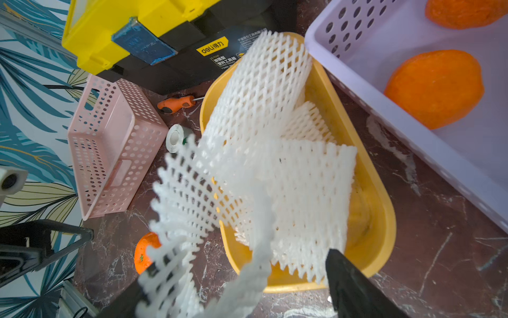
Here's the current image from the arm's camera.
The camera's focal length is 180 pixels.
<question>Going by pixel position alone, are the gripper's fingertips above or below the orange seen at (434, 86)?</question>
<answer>below</answer>
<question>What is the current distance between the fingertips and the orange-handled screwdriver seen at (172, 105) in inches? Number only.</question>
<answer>14.0</answer>
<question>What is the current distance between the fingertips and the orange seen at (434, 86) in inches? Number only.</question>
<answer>7.3</answer>
